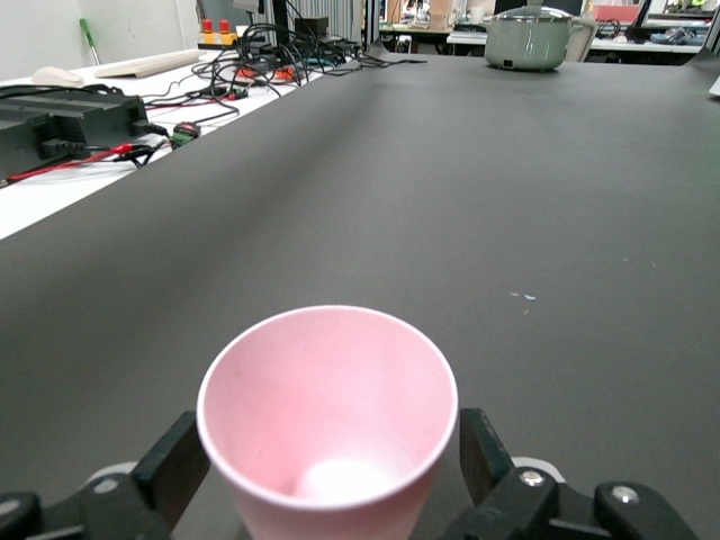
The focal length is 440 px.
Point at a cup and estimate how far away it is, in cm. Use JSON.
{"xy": [329, 404], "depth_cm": 17.2}
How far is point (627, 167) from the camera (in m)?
0.561
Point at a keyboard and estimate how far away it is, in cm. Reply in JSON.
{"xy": [161, 62], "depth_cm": 122.8}
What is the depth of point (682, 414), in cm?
22.3
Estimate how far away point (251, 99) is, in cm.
91.5
